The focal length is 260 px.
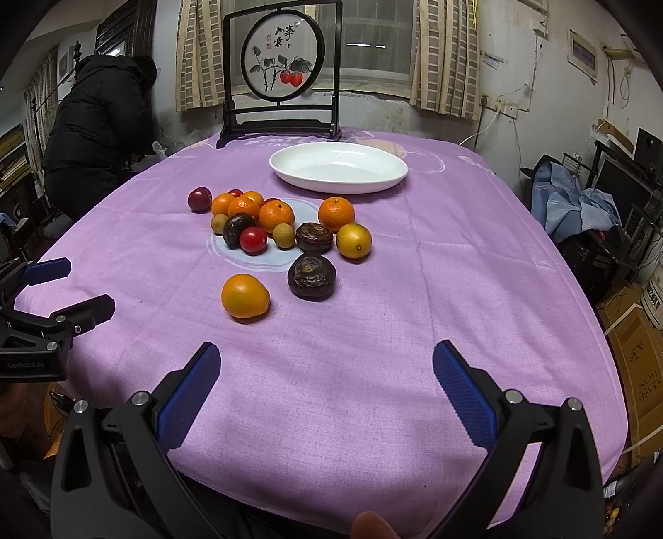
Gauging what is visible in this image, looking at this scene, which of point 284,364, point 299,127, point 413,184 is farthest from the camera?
point 299,127

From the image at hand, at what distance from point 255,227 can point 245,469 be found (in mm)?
247

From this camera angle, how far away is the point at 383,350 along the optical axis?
18.7 cm

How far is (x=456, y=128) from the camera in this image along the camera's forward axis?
1.04m

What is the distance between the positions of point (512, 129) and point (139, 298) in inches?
62.26

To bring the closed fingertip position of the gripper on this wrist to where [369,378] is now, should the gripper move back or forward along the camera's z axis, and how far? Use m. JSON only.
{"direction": "forward", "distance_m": 0.039}

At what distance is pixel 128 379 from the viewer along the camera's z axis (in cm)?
14.4

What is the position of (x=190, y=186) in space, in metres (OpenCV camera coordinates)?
(-0.268, -0.164, 0.426)

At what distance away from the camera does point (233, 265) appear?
259mm

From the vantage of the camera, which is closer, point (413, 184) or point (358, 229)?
point (358, 229)

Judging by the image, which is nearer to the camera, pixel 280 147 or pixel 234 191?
pixel 234 191

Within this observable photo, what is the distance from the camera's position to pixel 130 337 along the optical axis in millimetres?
176

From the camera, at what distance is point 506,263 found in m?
0.27

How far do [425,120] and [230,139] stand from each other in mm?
954

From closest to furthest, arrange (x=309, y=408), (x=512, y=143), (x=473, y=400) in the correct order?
(x=473, y=400), (x=309, y=408), (x=512, y=143)

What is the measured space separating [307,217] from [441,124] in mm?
1149

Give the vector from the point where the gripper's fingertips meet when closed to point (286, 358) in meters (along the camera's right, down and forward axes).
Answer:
(-0.032, 0.028, 0.050)

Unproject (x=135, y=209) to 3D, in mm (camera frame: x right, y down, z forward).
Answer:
(-361, -115, 368)

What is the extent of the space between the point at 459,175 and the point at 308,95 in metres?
1.01

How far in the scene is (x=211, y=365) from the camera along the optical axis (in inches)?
3.84

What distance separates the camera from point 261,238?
0.27 metres

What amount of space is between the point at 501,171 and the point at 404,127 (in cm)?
59.8

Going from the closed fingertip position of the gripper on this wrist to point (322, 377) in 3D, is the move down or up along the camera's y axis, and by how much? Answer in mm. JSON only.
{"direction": "down", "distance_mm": 38}

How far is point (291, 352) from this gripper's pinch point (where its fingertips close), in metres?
0.07

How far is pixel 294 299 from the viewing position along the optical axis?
0.23m

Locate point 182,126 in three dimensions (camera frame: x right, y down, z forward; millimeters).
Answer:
(-951, -944, 1273)
